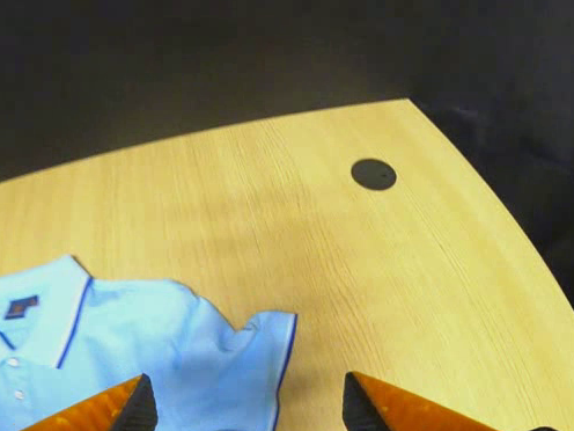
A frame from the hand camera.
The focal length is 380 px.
<question>Camera distance of the spot at pixel (385,145)?
A. 12.2 inches B. 18.1 inches C. 5.6 inches D. 8.3 inches</question>
<answer>B. 18.1 inches</answer>
<question>The spot at pixel (524,264): less than 20 inches from camera?
A. Yes B. No</question>
<answer>A. Yes</answer>
<question>If you measured straight from the spot at pixel (422,277) to the spot at pixel (200,74) with a ruler, what would you get?
A. 26.2 inches B. 13.5 inches</question>
<answer>B. 13.5 inches</answer>
<question>camera to the spot at pixel (212,226) distance pls
A. 20.8 inches B. 14.5 inches</question>
<answer>B. 14.5 inches</answer>
<question>Distance of the spot at pixel (200,74) from the lens?
A. 9.4 inches B. 26.0 inches C. 15.6 inches</question>
<answer>C. 15.6 inches</answer>
<question>distance camera the spot at pixel (510,158)
A. 11.6 inches B. 20.2 inches</question>
<answer>B. 20.2 inches</answer>
